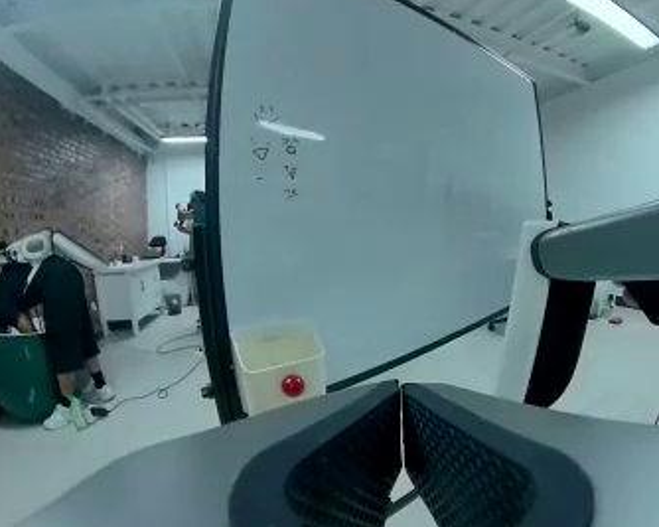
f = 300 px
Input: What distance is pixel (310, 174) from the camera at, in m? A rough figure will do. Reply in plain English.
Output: Along the camera's viewing axis, pixel (310, 174) is 0.51m out.
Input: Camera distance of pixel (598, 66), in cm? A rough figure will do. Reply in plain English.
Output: Along the camera's viewing axis, pixel (598, 66) is 216cm out.
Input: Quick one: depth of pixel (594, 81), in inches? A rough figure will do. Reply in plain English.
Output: Pixel (594, 81) appears at a camera distance of 92in.
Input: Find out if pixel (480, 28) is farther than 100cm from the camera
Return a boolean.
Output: True
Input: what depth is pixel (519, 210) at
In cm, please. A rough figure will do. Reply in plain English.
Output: Relative to the camera, pixel (519, 210) sits at a depth of 87cm.
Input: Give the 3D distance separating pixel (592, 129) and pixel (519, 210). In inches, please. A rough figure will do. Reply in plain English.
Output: Pixel (592, 129) and pixel (519, 210) sit about 133in from each other.
